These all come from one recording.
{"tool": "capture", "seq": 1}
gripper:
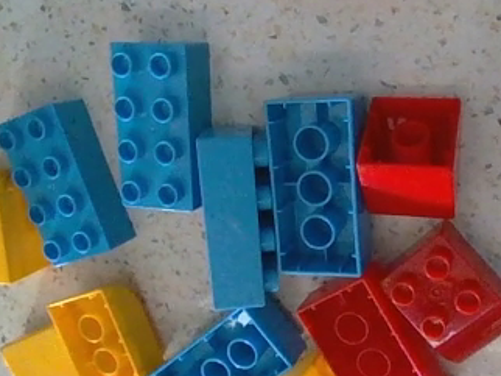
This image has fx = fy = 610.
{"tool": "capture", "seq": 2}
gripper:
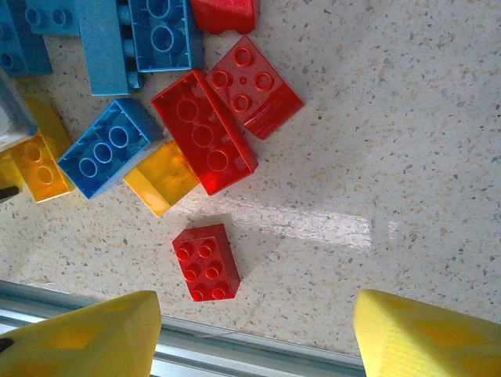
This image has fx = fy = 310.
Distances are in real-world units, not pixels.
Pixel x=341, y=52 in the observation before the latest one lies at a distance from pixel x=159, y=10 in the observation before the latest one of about eight centimetres.
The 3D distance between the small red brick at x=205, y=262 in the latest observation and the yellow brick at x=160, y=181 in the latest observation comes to six centimetres.
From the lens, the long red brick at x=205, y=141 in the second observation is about seventeen centimetres away.
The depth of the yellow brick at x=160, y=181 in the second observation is eighteen centimetres.
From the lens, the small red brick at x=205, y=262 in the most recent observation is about twenty centimetres away.
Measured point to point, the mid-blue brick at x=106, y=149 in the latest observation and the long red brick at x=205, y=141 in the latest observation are seven centimetres apart.
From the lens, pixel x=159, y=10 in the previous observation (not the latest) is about twenty-five centimetres away.
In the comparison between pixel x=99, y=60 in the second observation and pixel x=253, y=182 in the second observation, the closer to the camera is pixel x=99, y=60 in the second observation.
